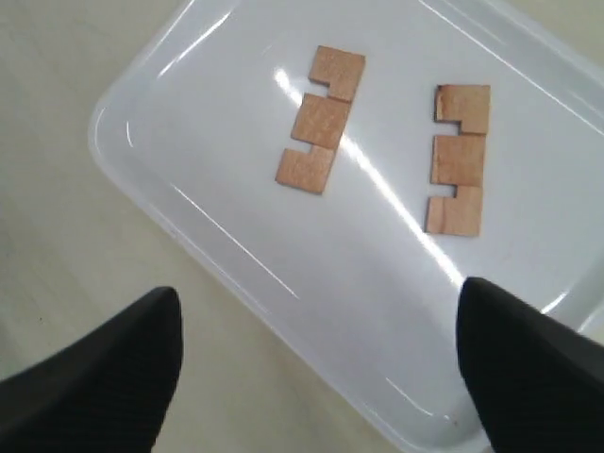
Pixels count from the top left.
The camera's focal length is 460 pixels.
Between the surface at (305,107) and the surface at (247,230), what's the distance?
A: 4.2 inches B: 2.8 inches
B
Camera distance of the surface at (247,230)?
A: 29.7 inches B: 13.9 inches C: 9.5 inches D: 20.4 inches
C
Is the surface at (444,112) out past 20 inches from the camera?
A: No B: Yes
A
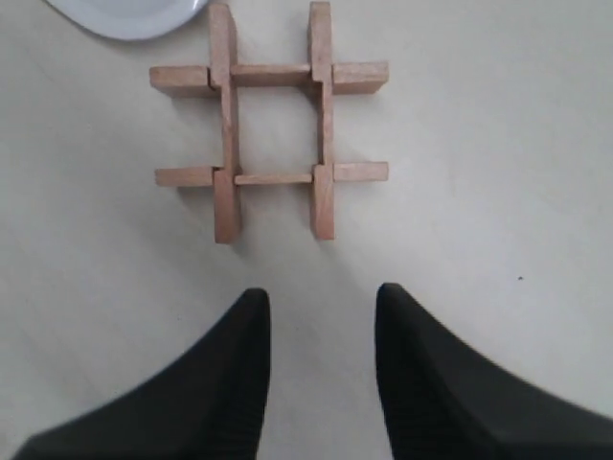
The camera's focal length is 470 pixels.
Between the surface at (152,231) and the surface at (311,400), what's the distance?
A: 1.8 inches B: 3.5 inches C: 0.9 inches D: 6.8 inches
B
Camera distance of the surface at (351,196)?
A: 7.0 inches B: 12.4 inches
A
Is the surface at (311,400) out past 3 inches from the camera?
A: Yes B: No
A
